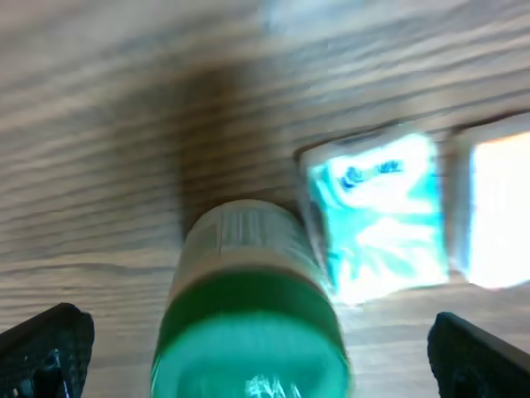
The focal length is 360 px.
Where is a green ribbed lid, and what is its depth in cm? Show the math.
Location: (251, 343)
Edges: (160, 333), (339, 333)
Size in pixels = 339 - 160 = 179 px
Real size ≈ 5.8 cm
Distance from the camera = focal length * real size / size in pixels = 360 * 5.8 / 179 = 11.7 cm
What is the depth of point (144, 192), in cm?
17.8
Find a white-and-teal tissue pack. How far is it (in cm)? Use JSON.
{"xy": [371, 192], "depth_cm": 15.0}
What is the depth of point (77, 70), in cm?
15.4
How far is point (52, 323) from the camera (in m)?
0.083
